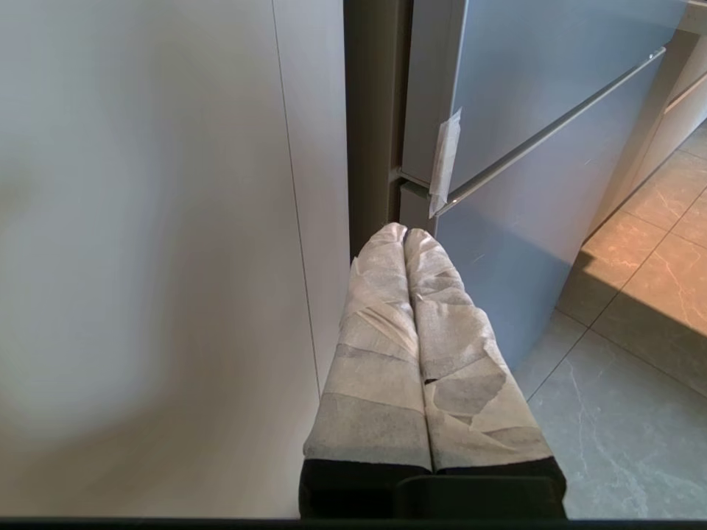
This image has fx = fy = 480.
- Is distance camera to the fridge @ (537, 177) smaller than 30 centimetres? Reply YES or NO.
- NO
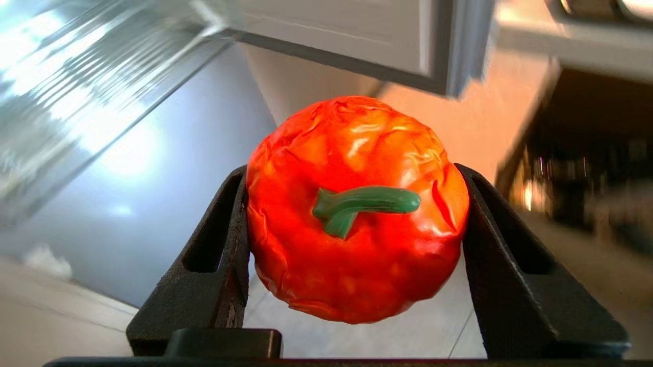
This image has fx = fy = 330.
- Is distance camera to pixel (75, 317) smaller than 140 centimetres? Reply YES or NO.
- YES
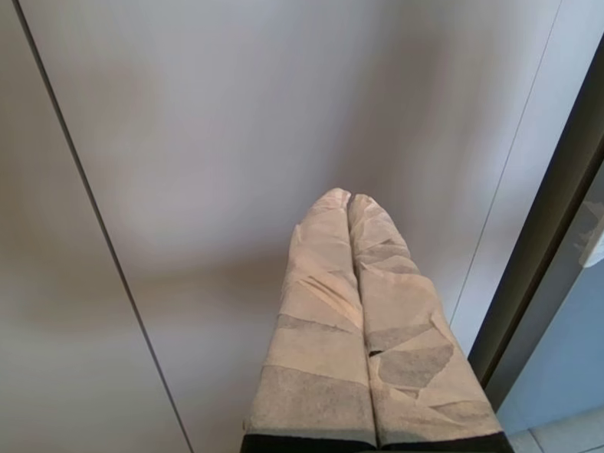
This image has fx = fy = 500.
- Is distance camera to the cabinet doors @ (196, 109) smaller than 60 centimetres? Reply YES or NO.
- YES
